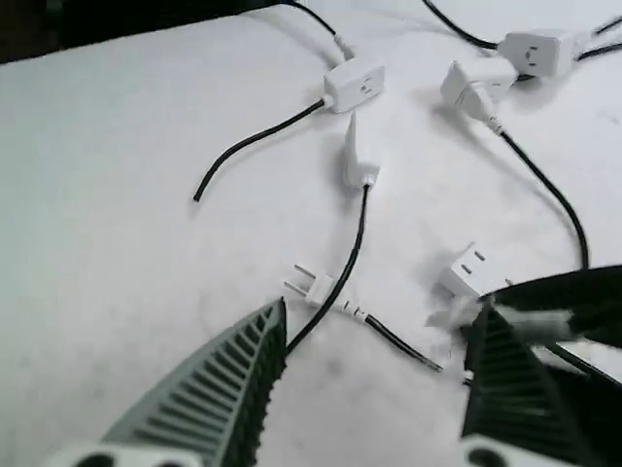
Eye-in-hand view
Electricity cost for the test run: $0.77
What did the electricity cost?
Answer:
The electricity cost $0.77.
What's the range from the camera to the slim white plug @ (352, 157)? Roughly is fine. Answer in a sentence.
Answer:
The slim white plug @ (352, 157) lies at roughly 28 cm from the camera.
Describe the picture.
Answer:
Dark ribbed gripper fingers reach over a white surface scattered with white plugs and sockets on black cords.
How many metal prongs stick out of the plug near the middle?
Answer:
Two metal prongs stick out of it.
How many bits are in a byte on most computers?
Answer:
There are eight bits in a byte.
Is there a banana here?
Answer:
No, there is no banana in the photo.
Please tell me the depth of the angled white plug @ (475, 82) as seen from the camera. Roughly is fine. Answer in a sentence.
Answer:
The angled white plug @ (475, 82) has a depth from the camera of 29 cm.
